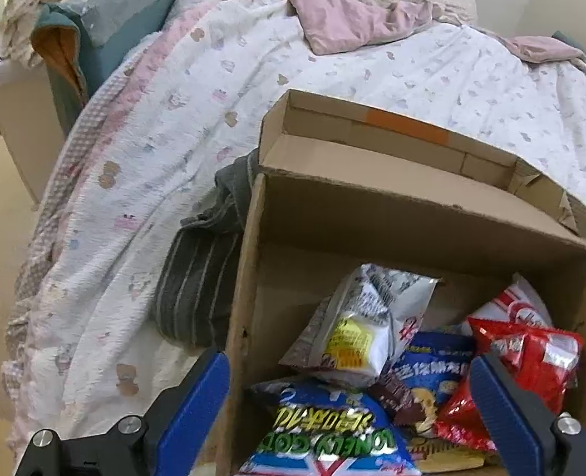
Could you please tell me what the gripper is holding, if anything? Nothing; it looks empty.
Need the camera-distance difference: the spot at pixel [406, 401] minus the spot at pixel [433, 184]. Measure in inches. -2.5 in
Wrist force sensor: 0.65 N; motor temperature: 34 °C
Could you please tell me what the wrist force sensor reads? 0.65 N
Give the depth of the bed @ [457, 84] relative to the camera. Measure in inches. 22.8 in
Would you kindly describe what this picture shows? An open cardboard box with several shiny, colourful packets inside rests on a floral-patterned sheet, with the gripper's two fingers at the lower edge of the view.
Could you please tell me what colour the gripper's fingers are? The gripper's fingers are blue.
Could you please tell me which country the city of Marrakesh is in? Marrakesh is in Morocco.
